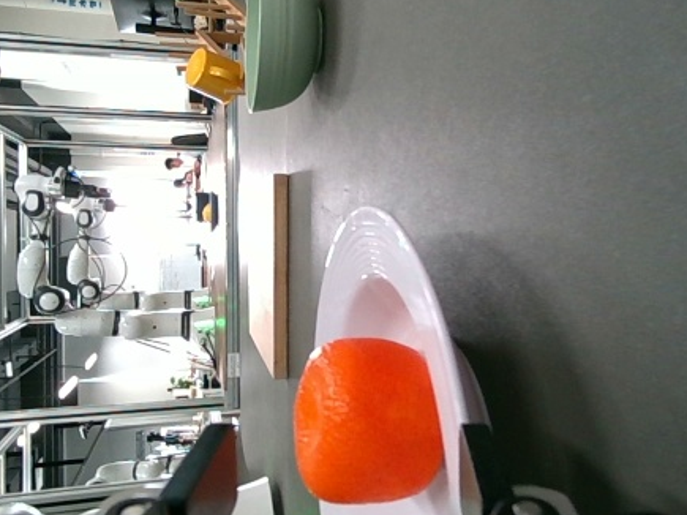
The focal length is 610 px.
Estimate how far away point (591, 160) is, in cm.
16.9
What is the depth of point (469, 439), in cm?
14.4
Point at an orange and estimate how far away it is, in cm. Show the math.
Pixel: (365, 411)
Opposite edges: (360, 339), (373, 501)
Span in pixels = √((373 − 360)² + (501 − 339)²) = 163 px
Real span ≈ 6.3 cm
Depth = focal length × real span ÷ span in pixels = 610 × 6.3 ÷ 163 = 23.6 cm
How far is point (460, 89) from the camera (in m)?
0.252
